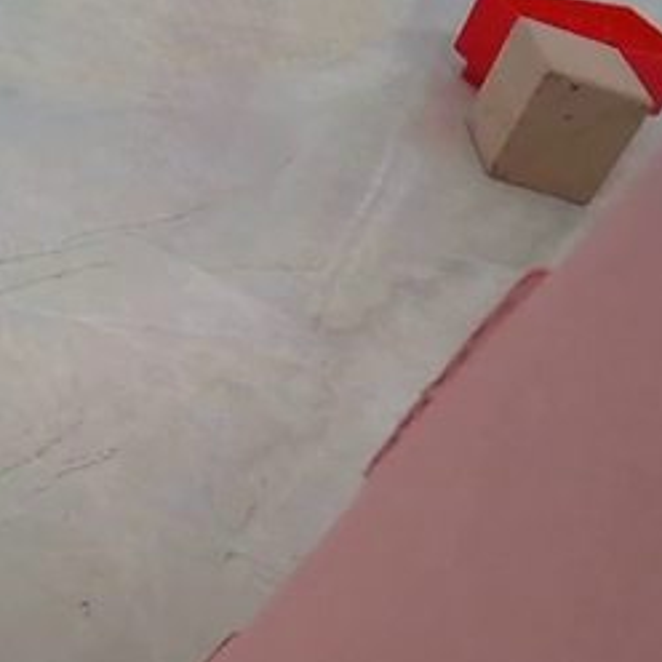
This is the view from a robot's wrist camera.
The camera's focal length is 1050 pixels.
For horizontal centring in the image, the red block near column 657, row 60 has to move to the left.
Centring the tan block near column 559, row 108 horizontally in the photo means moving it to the left.
